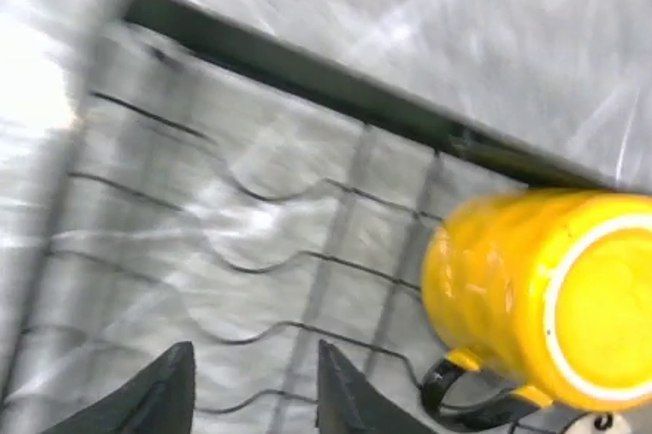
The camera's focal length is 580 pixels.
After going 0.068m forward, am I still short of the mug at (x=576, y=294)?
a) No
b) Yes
a

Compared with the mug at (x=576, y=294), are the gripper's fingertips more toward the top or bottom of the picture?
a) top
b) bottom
b

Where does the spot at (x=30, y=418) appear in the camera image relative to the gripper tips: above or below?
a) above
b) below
b

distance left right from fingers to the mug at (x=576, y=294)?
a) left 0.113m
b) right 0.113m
b

